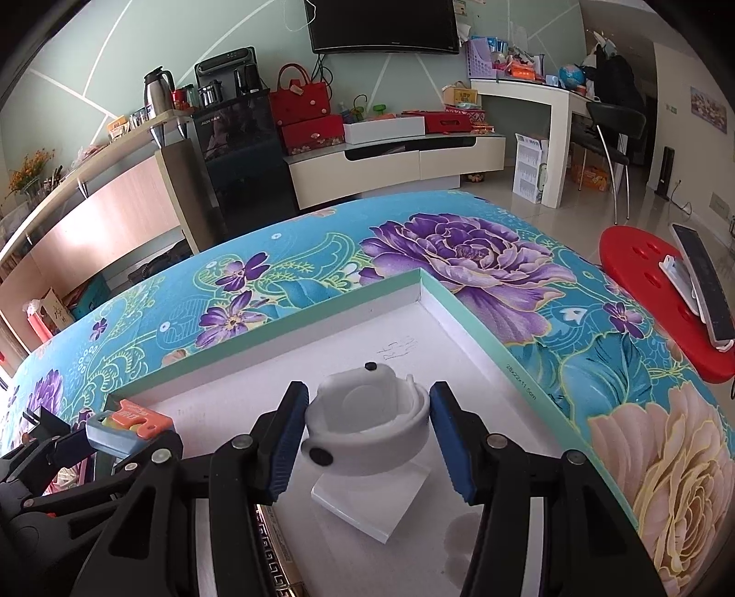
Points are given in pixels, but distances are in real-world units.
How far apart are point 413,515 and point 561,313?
18.6 centimetres

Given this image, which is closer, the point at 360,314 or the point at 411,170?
the point at 360,314

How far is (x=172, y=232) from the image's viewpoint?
3.930 feet

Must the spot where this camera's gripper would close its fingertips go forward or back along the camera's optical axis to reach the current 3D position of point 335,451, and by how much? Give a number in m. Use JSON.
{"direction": "back", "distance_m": 0.032}

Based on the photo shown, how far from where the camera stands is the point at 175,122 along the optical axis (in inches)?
28.15

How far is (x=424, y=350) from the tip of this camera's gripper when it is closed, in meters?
0.075

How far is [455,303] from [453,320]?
1.3 cm

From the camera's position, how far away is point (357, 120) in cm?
129.2

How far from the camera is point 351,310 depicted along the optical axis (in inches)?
8.27

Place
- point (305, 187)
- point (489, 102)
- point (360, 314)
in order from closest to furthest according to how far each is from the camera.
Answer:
point (360, 314) → point (305, 187) → point (489, 102)

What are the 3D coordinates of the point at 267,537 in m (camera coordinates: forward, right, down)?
(0.100, -0.048, 0.108)

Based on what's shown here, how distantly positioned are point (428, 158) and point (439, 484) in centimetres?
149.1

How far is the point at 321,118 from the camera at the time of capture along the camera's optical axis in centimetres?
111.5

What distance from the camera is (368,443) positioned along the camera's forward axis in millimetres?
96

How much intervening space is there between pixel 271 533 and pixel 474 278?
24.2 cm

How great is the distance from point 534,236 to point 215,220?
4.754 ft

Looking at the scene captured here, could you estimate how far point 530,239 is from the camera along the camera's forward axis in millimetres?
275

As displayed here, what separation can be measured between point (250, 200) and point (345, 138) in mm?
579

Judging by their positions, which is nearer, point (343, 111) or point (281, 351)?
point (281, 351)

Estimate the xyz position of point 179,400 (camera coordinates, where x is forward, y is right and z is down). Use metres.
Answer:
(0.184, -0.150, 0.068)

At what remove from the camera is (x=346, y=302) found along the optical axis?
20.5 centimetres

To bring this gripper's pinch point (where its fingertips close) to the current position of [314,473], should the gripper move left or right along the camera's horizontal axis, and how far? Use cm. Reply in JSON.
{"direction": "left", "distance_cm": 3.0}

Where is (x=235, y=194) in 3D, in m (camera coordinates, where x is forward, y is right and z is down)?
(1.034, -0.557, -0.518)

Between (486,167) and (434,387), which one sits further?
(486,167)

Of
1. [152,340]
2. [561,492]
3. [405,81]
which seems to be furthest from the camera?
[405,81]

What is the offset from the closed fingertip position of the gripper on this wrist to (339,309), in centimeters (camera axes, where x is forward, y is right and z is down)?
(7.7, -2.1, -4.1)

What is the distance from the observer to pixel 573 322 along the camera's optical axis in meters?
0.182
